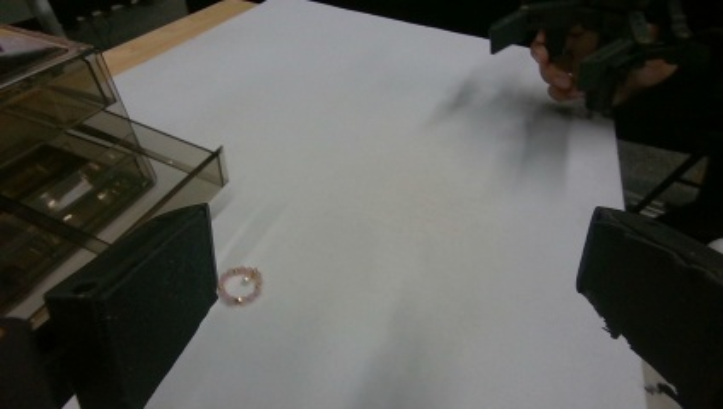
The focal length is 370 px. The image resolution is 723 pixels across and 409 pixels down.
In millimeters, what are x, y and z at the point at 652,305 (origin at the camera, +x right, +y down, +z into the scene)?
(53, 18, 66)

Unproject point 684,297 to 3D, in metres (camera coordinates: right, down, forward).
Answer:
(0.053, 0.015, 0.061)

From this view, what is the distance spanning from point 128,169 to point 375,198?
0.577ft

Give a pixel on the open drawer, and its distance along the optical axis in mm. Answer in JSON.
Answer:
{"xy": [128, 171], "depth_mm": 254}

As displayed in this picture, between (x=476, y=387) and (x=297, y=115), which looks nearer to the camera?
(x=476, y=387)

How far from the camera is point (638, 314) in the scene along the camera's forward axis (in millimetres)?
69

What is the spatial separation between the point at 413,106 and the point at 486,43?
0.21 metres

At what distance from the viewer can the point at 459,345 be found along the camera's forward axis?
210 mm

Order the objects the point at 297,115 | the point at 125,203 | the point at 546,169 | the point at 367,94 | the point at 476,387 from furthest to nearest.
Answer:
the point at 367,94 → the point at 297,115 → the point at 546,169 → the point at 125,203 → the point at 476,387

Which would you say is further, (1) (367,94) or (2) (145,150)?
(1) (367,94)

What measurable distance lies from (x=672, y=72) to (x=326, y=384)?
0.36 m

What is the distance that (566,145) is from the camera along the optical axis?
1.156ft

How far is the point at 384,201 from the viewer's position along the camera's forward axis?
28.5cm

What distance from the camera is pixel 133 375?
6.0 centimetres

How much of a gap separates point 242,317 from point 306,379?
5.1cm

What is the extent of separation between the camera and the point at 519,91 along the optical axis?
1.378ft

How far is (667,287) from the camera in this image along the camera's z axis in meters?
0.06

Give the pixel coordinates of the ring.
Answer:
(239, 283)

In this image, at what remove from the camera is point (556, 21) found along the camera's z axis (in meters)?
0.32
